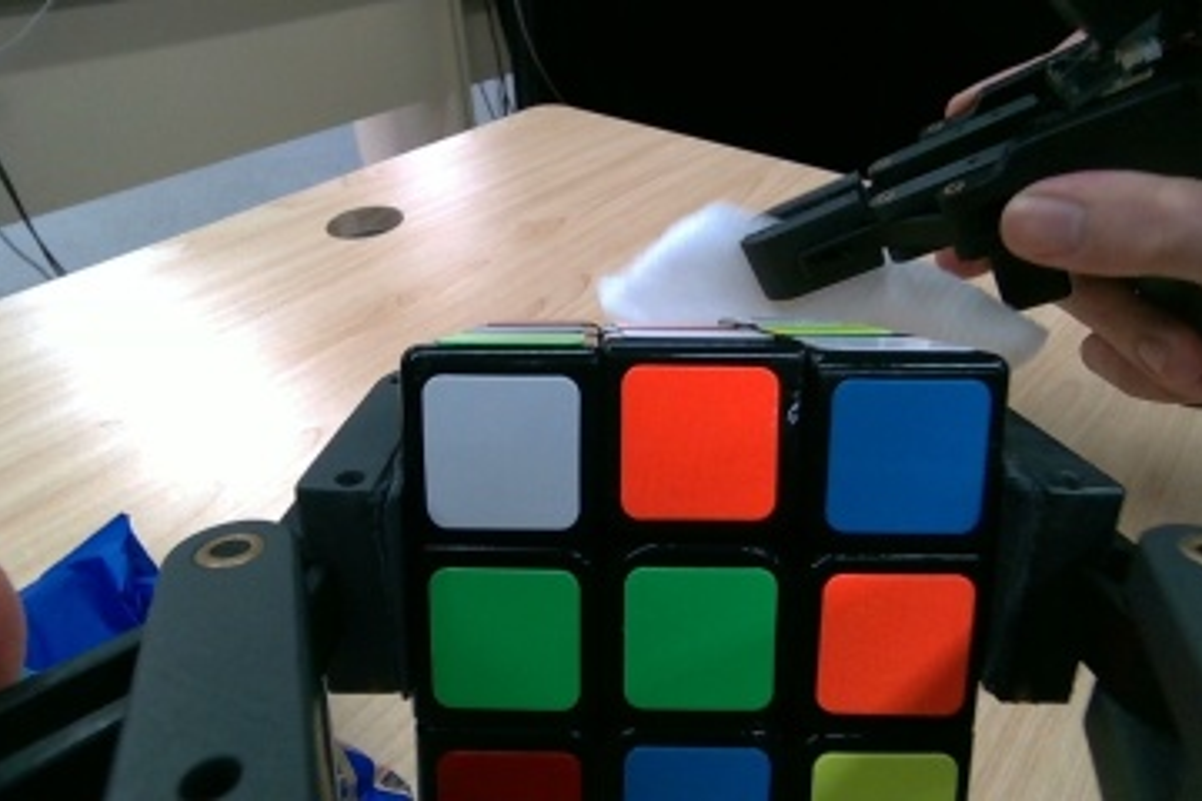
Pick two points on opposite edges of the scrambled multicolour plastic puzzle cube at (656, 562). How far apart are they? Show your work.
Actual size: about 5.7 cm
Edge pixels: (405, 562), (989, 562)
Size in pixels = 989 - 405 = 584 px
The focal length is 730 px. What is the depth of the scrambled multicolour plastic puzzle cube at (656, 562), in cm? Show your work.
Distance = focal length * actual size / size in pixels = 730 * 5.7 / 584 = 7.1 cm
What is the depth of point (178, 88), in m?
1.406
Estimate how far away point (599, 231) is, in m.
0.443
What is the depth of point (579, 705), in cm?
7.3
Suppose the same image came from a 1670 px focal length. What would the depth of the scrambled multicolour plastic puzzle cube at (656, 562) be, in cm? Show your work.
Distance = focal length * actual size / size in pixels = 1670 * 5.7 / 584 = 16.3 cm
